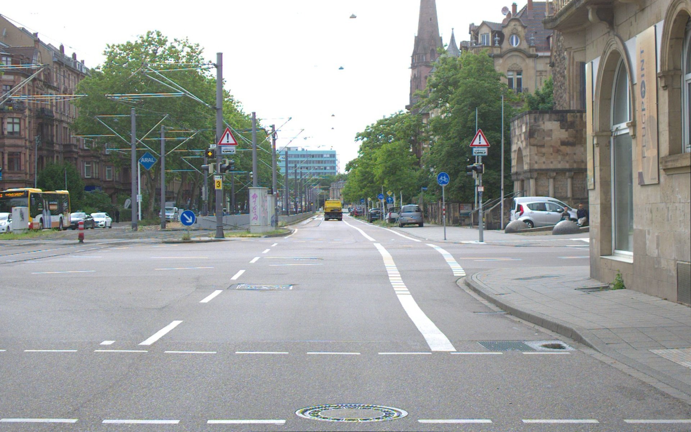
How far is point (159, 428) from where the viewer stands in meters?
8.04

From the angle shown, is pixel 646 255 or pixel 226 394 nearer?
pixel 226 394

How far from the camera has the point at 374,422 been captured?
27.5ft

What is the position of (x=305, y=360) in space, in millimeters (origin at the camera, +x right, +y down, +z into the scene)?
(-356, 1408, 11763)

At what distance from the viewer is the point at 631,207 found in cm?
2098

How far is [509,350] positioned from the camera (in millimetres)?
12853

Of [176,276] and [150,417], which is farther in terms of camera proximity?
[176,276]

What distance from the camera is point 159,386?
996cm

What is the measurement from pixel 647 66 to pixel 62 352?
10093 mm

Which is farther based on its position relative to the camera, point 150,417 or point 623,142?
point 623,142

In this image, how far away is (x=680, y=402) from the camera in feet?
30.3

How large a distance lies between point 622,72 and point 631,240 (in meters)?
2.84

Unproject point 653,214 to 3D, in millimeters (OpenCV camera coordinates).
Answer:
(4544, 42, 18069)

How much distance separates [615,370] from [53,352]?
17.6 ft

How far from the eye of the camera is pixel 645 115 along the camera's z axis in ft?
60.5

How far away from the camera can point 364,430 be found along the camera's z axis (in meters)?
8.03

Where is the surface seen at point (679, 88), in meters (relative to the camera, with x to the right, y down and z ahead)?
(4.53, -1.65, 16.62)

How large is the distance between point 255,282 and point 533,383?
13.6 meters

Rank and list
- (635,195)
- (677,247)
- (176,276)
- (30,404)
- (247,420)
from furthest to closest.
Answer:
(176,276), (635,195), (677,247), (30,404), (247,420)

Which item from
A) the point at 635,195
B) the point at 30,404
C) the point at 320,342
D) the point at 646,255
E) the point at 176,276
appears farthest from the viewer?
the point at 176,276

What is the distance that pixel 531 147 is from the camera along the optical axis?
7613 cm

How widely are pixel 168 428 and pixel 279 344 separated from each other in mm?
5075

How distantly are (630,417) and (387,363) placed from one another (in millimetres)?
3422
